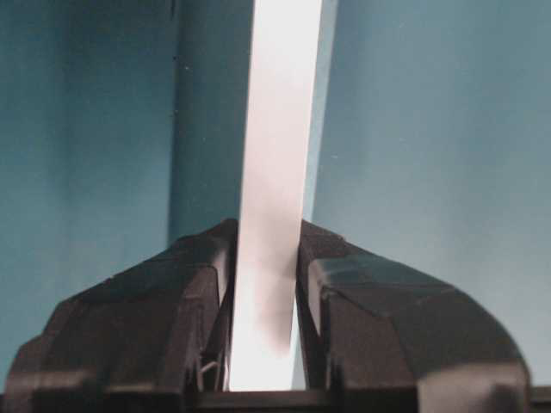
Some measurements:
range the surface at [351, 160] to the surface at [104, 58]	3 inches.
range the surface at [470, 266] to the surface at [68, 249]	6 inches.
range the surface at [373, 113] to the surface at [393, 241]	2 inches.
range to the surface at [68, 249]	7 inches.
